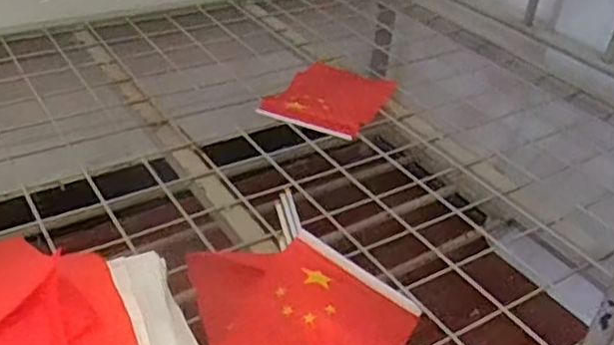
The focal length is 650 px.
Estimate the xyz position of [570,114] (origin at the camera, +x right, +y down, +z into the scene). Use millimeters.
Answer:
(422, -94, 1050)

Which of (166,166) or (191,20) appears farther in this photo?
(191,20)

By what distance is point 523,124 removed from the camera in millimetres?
1155

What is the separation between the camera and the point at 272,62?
1.00 meters

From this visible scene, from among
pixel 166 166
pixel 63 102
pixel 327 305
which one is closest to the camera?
pixel 327 305

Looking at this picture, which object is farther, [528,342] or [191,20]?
[191,20]

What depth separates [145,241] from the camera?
646 mm

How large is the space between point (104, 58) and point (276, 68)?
0.835 ft

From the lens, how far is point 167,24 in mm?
1098

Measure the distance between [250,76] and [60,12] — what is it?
54.3 cm

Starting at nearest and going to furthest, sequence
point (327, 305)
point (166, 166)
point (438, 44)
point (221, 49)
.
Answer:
point (327, 305), point (166, 166), point (221, 49), point (438, 44)

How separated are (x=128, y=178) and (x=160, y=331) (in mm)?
288

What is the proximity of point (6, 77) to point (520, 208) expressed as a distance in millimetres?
695

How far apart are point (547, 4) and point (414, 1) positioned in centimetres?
26.2

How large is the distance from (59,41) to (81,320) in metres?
0.66

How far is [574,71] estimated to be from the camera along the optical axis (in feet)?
3.65

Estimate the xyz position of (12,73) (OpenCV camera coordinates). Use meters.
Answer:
(-0.410, -0.138, 0.906)

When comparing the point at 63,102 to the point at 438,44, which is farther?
the point at 438,44

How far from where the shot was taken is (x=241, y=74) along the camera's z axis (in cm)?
95.8

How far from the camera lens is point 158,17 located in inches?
44.10

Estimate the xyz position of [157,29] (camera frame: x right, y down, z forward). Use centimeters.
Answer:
(-24.8, -23.7, 107.9)

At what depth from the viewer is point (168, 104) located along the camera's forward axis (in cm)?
87.0

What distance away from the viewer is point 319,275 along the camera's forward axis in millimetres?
590
